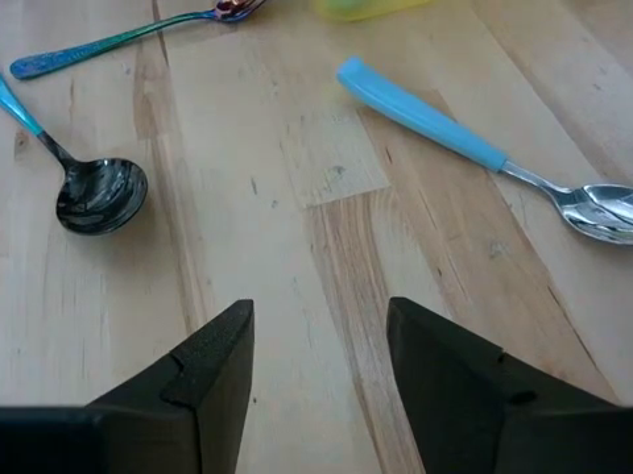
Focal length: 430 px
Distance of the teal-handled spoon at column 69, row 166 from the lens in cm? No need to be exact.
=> 21
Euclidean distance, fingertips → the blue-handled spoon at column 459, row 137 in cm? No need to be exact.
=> 13
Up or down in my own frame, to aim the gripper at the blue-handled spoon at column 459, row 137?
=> up
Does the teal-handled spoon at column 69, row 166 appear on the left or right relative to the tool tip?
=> left
